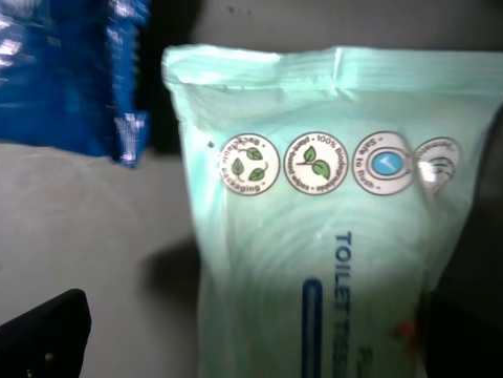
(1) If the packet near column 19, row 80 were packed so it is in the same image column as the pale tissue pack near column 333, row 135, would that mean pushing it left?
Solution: no
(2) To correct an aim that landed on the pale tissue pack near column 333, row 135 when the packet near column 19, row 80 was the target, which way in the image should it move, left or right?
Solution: left
